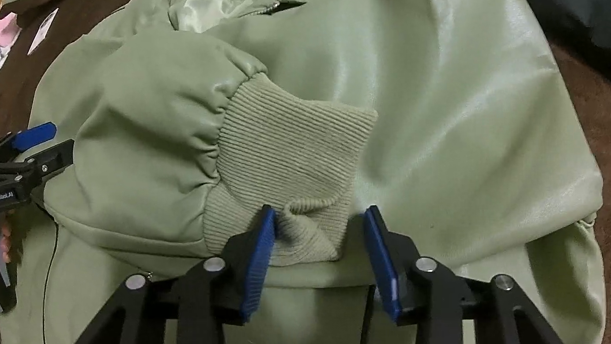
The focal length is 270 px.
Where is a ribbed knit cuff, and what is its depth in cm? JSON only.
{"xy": [293, 141], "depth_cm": 10.9}
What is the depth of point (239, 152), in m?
0.109
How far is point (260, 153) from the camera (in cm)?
11.0
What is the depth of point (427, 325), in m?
0.051
